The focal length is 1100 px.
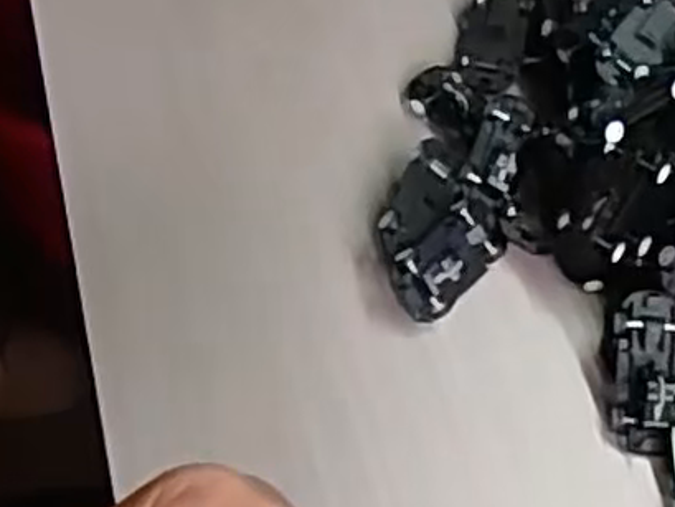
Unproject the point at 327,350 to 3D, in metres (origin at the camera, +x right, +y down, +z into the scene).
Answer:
(-0.003, 0.040, 0.471)

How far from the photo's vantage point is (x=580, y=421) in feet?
1.502

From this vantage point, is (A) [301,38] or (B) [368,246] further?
(A) [301,38]

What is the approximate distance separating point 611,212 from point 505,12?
0.140 m

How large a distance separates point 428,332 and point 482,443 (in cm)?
5.0

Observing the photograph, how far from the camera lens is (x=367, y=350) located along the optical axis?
470 mm

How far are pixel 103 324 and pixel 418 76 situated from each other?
18.8 centimetres

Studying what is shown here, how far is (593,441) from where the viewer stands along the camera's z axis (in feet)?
1.491

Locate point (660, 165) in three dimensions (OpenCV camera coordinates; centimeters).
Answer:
(13.8, -3.7, 45.7)

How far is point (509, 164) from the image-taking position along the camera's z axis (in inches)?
19.60

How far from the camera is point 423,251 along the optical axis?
1.533 ft

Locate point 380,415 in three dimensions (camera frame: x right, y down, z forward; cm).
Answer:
(1.9, 6.5, 46.2)

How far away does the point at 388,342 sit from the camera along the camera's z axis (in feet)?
1.545

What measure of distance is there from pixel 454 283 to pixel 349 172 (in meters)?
0.073

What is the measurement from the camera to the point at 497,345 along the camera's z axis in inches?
18.39

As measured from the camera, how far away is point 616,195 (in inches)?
18.19

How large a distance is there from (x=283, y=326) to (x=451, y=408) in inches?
3.09

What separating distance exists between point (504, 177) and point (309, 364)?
0.398ft

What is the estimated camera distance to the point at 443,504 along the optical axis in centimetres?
44.7

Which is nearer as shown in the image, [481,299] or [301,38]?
[481,299]
